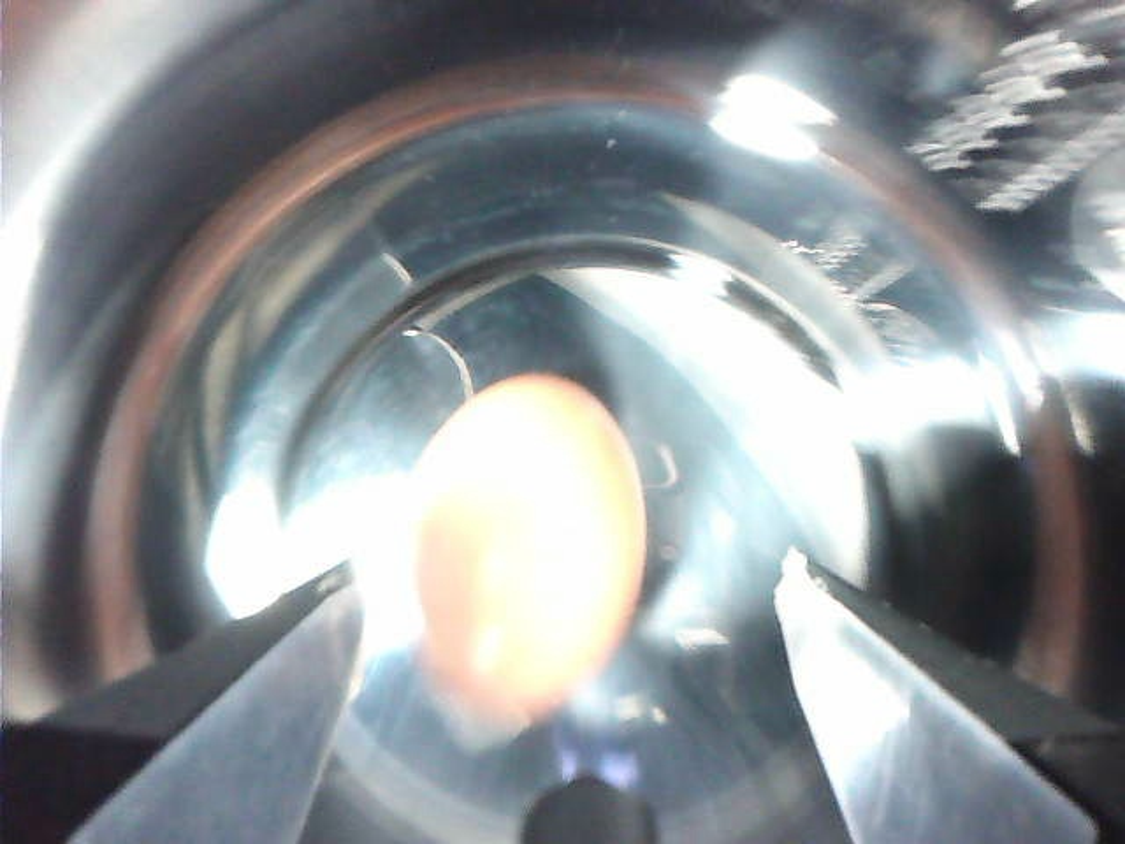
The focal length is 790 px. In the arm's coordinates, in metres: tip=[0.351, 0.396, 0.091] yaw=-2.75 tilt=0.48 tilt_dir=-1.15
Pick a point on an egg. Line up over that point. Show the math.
Egg: pixel (529, 547)
Where the gripper would land: (575, 572)
Gap right in the image ≈ -0.008 m
Gap up in the image ≈ 0.005 m
Image right, in the arm's axes = (cos(yaw), sin(yaw)) = (cos(-2.75), sin(-2.75)) = (-0.924, -0.382)
Image up, in the arm's axes = (-sin(yaw), cos(yaw)) = (0.382, -0.924)
Move = gap right × image right + gap up × image up = -0.008 × (-0.924, -0.382) + 0.005 × (0.382, -0.924) = (0.009, -0.002) m
New position = tip + move = (0.351, 0.396) + (0.009, -0.002) = (0.360, 0.394) m
Length of the move = √(0.009² + (-0.002)²) = 0.009 m
Lined up already (within 0.02 m)? 0.009 < 0.02, so yes
